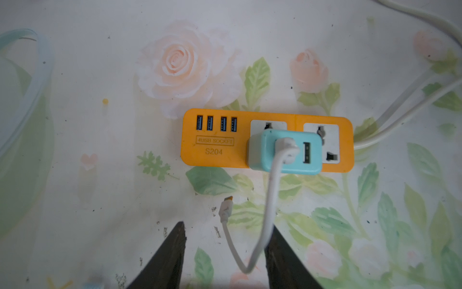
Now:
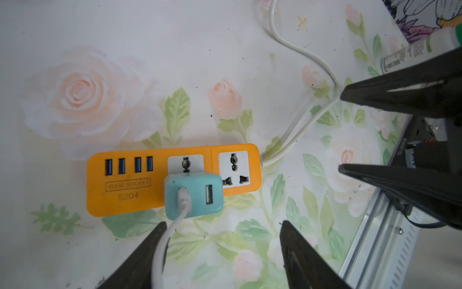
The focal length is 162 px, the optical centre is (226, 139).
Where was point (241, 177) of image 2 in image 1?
[328, 154]
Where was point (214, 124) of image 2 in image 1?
[294, 96]
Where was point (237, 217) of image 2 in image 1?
[313, 202]
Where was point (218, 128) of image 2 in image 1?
[298, 102]
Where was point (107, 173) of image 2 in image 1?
[197, 128]
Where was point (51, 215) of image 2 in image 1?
[150, 161]
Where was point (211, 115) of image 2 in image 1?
[291, 87]
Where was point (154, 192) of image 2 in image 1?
[236, 152]
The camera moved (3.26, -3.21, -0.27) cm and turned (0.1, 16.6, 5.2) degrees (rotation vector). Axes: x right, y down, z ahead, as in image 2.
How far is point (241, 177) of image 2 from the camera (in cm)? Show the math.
Same point in image 1: (328, 154)
Lens distortion: small
Without the rotation = (328, 154) rotated by (-0.1, -16.6, -5.2) degrees = (272, 146)
Parallax in x = 272 − 241 = 31 px
Pixels from centre = 272 − 226 = 46 px
Depth = (focal length × move right − pixels from centre × move ahead) / parallax = (162 × 3.26 − 46 × (-0.27)) / 31 = (528.12 − (-12.42)) / 31 = 540.54 / 31 = 17.4 cm
